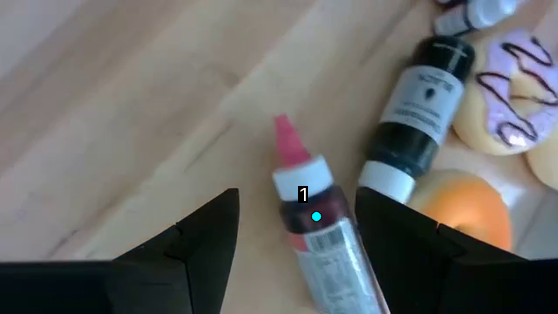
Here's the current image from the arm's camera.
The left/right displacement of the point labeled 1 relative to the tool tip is 0.7 centimeters right.
